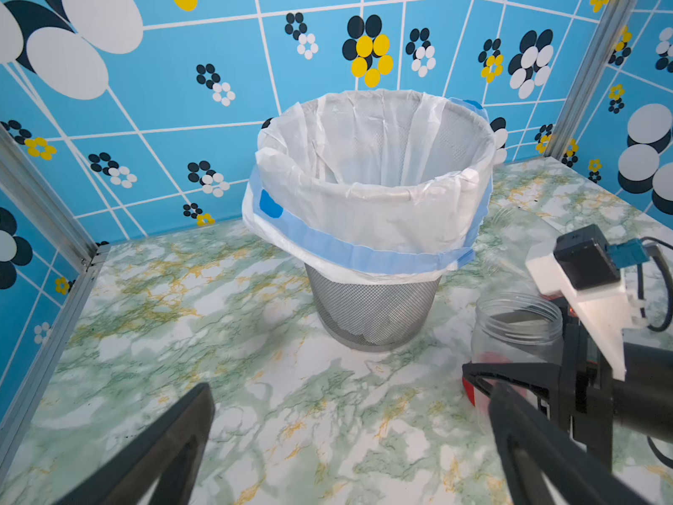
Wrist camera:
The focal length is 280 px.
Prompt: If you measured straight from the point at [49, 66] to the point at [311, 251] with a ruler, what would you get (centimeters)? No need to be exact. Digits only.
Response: 51

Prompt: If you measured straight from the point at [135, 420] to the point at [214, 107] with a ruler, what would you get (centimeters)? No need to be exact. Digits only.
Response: 47

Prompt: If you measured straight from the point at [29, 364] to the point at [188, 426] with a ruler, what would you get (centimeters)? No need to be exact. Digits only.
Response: 55

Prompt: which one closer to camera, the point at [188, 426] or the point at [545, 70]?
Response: point at [188, 426]

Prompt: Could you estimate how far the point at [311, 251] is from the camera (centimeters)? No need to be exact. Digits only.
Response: 26

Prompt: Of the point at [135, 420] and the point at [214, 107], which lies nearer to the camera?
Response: point at [135, 420]

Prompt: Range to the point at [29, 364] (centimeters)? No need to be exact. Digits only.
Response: 44

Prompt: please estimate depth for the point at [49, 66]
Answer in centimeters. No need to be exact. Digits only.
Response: 42

